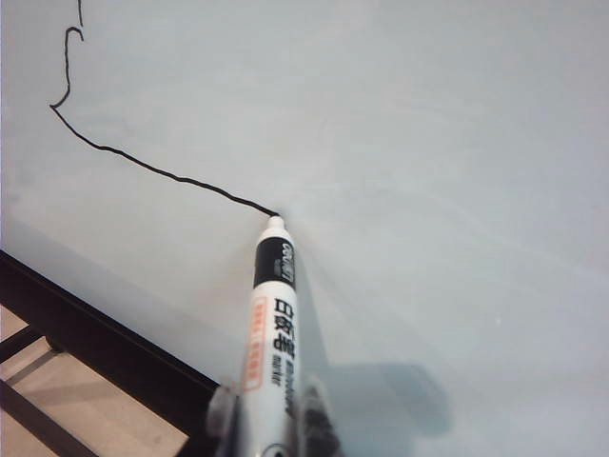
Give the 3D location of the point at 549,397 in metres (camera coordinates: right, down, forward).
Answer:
(0.087, 0.062, 0.157)

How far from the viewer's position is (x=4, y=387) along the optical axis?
470mm

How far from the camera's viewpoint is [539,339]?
150mm

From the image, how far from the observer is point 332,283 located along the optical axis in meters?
0.182

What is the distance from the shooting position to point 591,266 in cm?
13.2

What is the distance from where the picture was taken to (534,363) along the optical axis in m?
0.154

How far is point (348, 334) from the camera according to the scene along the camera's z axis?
0.623 feet

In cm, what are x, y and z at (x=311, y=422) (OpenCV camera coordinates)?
(0.0, 3.8, 8.4)

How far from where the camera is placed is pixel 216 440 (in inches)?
3.09

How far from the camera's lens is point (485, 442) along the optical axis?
0.595 ft

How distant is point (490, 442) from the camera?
18.0 cm
